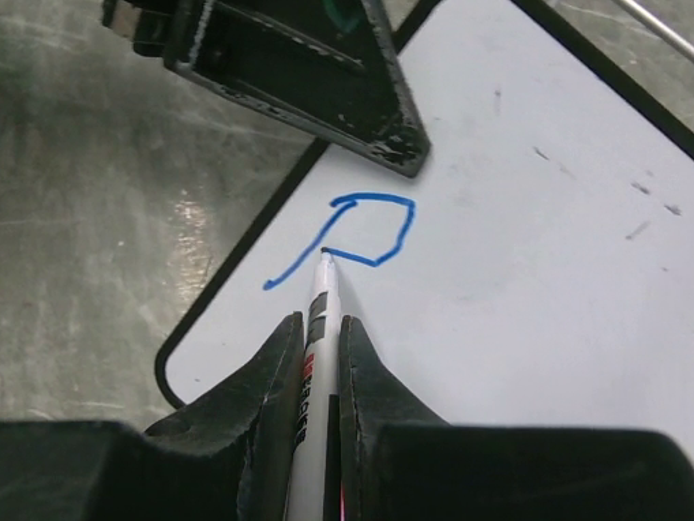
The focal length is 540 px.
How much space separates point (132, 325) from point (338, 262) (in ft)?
0.492

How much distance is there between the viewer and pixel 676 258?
0.532 ft

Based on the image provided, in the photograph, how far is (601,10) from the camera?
0.329m

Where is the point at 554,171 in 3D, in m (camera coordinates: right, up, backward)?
(0.063, 0.027, -0.164)

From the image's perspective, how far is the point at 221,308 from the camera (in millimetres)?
212

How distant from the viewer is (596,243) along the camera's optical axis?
0.167 metres

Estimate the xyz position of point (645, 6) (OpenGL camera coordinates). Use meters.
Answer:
(0.184, 0.156, -0.330)

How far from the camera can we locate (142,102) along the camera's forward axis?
0.313m

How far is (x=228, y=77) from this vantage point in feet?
0.546

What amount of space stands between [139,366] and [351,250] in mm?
156

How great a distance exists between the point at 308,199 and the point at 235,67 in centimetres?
5.0

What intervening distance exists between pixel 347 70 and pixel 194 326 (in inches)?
4.72

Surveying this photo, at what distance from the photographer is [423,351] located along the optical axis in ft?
0.630

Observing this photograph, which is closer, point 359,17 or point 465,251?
point 359,17

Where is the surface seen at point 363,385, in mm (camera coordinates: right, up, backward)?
(3, -23, -98)

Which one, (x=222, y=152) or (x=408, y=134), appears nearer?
(x=408, y=134)

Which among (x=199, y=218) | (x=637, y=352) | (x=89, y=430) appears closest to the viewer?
(x=89, y=430)

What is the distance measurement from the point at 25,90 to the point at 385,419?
12.91 inches

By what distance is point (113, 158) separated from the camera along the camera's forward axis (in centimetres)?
30.5

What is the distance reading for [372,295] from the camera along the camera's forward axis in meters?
0.191

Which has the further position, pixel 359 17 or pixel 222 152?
pixel 222 152

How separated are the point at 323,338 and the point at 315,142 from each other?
74mm

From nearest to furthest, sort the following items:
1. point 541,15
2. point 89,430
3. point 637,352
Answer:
1. point 89,430
2. point 541,15
3. point 637,352
